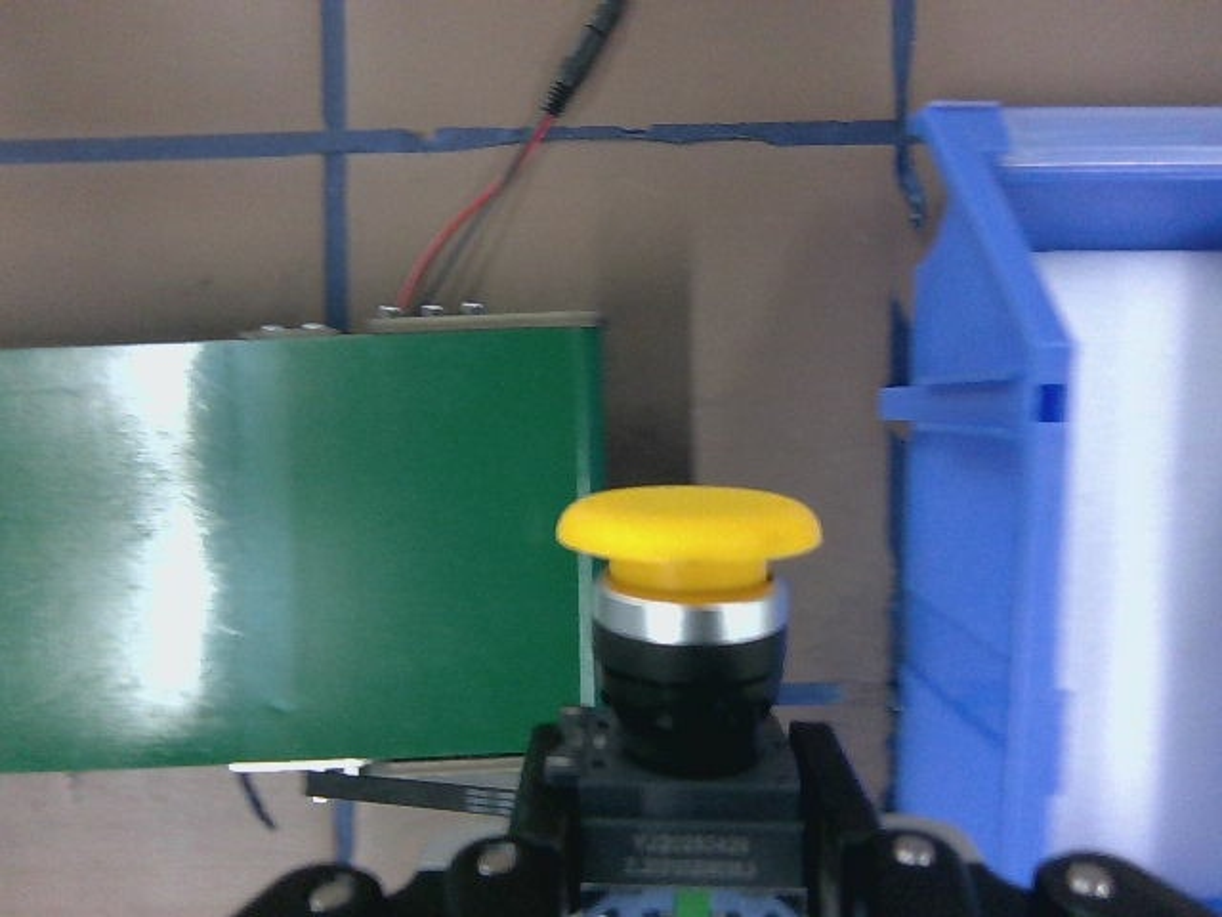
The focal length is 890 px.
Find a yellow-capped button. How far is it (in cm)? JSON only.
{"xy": [684, 539], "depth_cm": 13.2}
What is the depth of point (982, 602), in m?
0.292
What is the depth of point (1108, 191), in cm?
31.4
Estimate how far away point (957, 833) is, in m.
0.155
